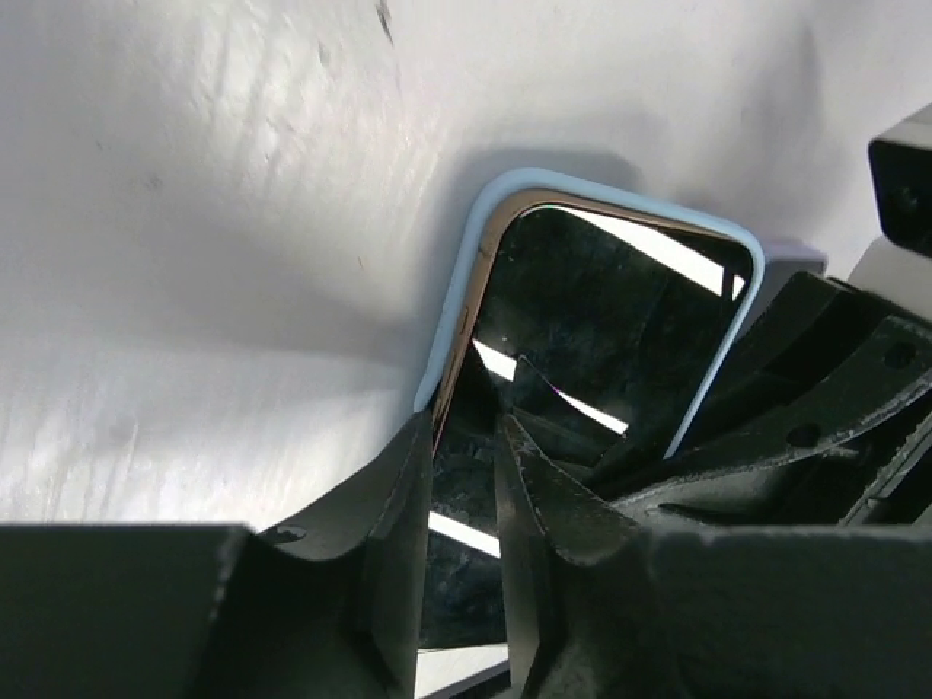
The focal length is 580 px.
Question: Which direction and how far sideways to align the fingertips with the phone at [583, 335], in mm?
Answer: right: 35 millimetres

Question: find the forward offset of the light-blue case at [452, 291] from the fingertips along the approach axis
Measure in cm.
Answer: 2.9 centimetres

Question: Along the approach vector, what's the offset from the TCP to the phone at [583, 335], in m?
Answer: 0.025 metres

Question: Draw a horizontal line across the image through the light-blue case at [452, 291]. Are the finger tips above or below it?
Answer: below

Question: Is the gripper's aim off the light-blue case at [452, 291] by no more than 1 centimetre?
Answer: no

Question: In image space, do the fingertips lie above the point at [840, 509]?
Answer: yes

